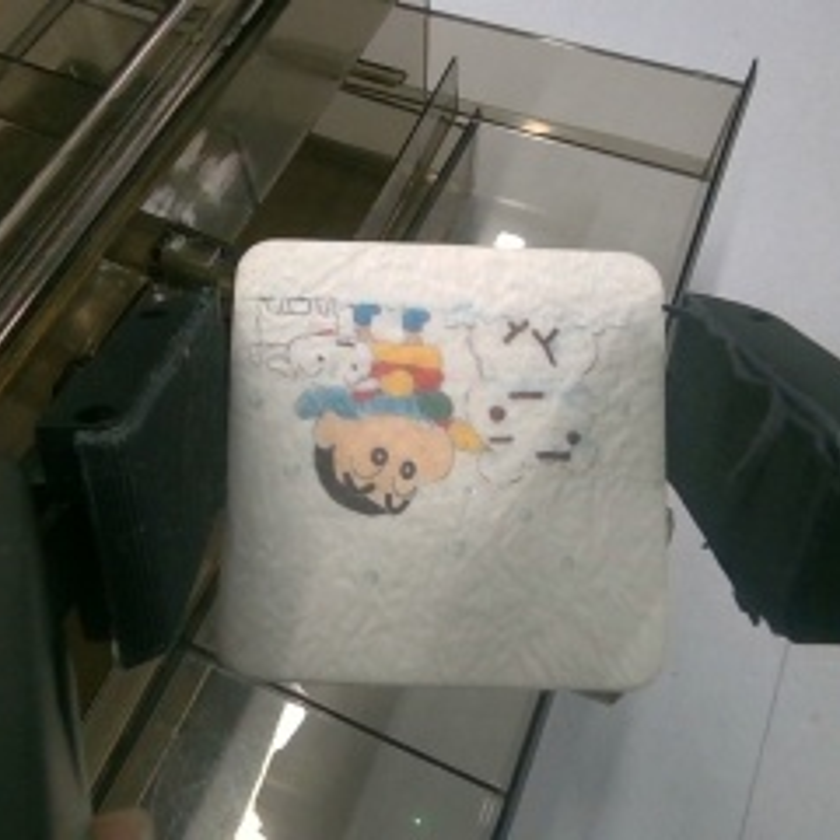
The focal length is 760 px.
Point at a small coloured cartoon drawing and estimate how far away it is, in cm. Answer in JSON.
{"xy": [393, 435], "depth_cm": 8.9}
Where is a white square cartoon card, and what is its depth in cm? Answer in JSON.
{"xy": [449, 533], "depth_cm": 8.7}
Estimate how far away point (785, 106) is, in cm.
23.9
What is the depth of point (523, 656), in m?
0.086
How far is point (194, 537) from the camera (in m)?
0.084
